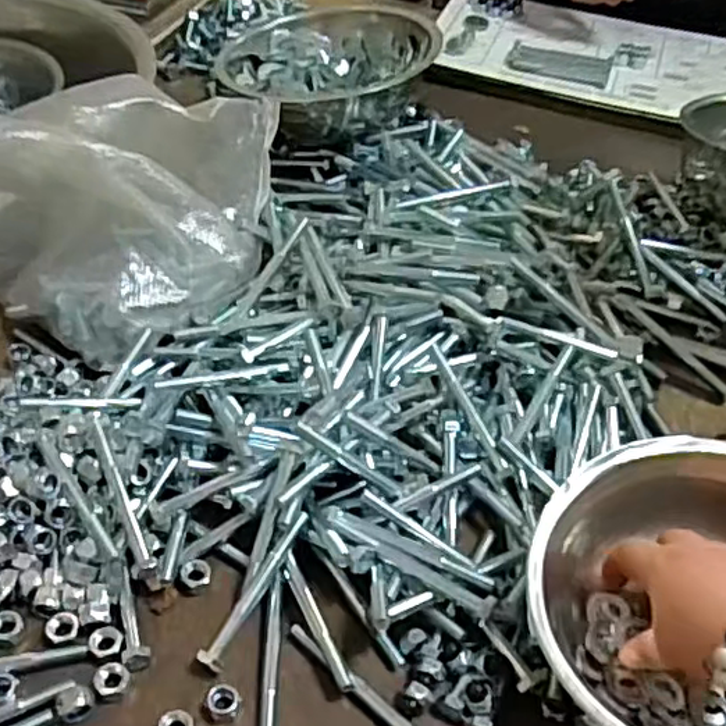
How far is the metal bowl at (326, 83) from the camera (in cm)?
80.3
